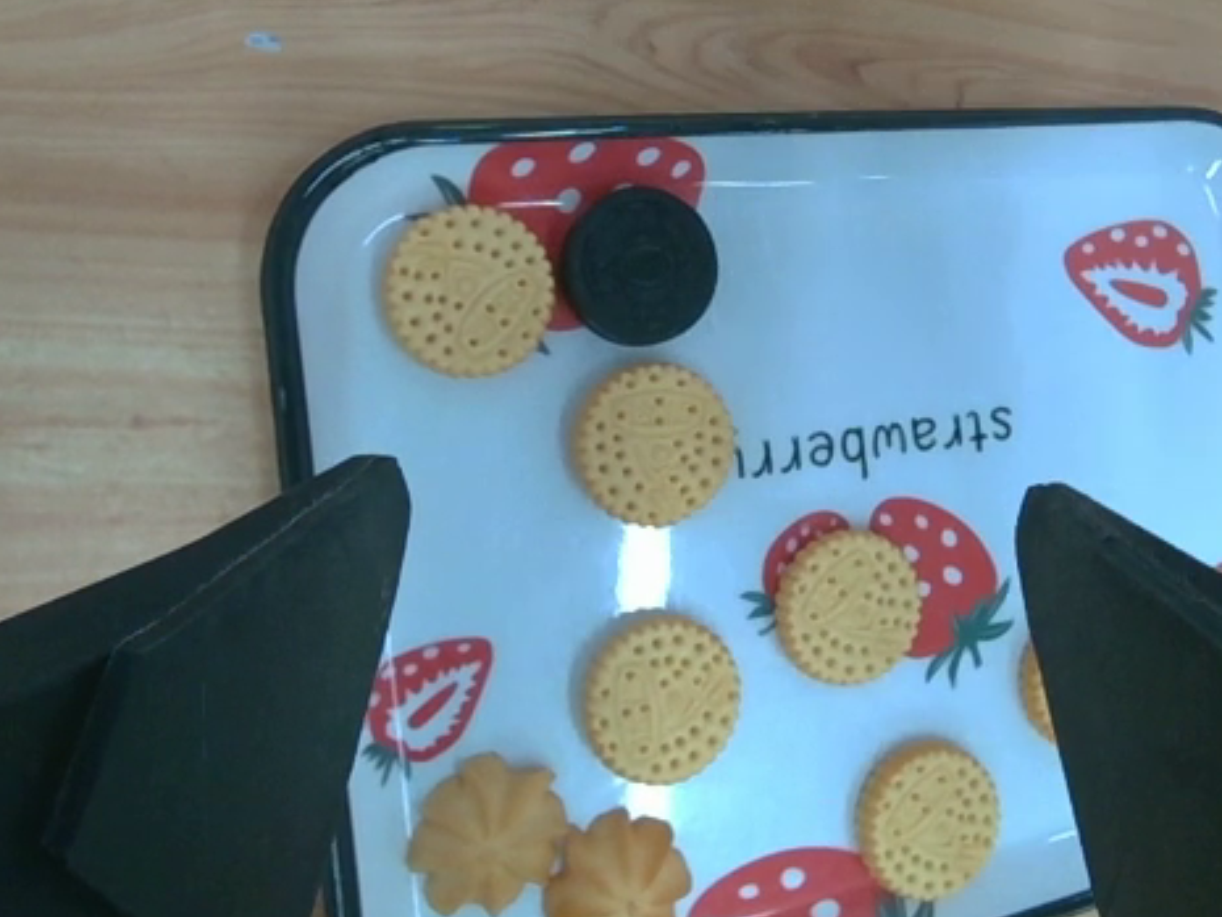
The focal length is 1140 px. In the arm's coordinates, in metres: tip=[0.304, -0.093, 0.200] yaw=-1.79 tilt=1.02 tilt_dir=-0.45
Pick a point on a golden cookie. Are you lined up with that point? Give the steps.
Golden cookie: at (471, 269)
Where the gripper would land, going straight down: (485, 480)
Offset right in the image ≈ -0.008 m
Offset up in the image ≈ 0.058 m
Image right, in the arm's axes = (cos(yaw), sin(yaw)) = (cos(-1.79), sin(-1.79)) = (-0.217, -0.976)
Image up, in the arm's axes = (-sin(yaw), cos(yaw)) = (0.976, -0.217)
Move = offset right × image right + offset up × image up = -0.008 × (-0.217, -0.976) + 0.058 × (0.976, -0.217) = (0.058, -0.005) m
Target = tip + move = (0.304, -0.093) + (0.058, -0.005) = (0.362, -0.098) m
Length of the move = √(0.058² + (-0.005)²) = 0.058 m
Lined up (within 0.02 m)? 0.058 ≥ 0.02, so no
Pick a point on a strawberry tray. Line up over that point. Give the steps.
Strawberry tray: at (1005, 316)
Where the gripper would land, going straight down: (485, 480)
Offset right in the image ≈ 0.173 m
Offset up in the image ≈ 0.057 m
Image right, in the arm's axes = (cos(yaw), sin(yaw)) = (cos(-1.79), sin(-1.79)) = (-0.217, -0.976)
Image up, in the arm's axes = (-sin(yaw), cos(yaw)) = (0.976, -0.217)
Move = offset right × image right + offset up × image up = 0.173 × (-0.217, -0.976) + 0.057 × (0.976, -0.217) = (0.018, -0.181) m
Target = tip + move = (0.304, -0.093) + (0.018, -0.181) = (0.322, -0.274) m
Length of the move = √(0.018² + (-0.181)²) = 0.182 m
Already lined up (within 0.02 m)? 0.182 ≥ 0.02, so no
